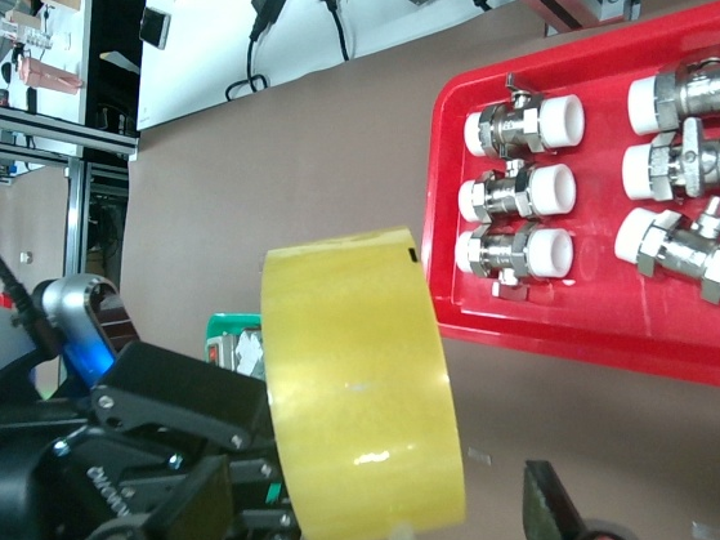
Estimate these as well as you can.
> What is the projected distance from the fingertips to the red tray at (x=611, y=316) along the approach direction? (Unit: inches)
9.8 inches.
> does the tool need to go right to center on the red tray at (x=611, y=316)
Yes.
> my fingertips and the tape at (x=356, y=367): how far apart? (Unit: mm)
50 millimeters.
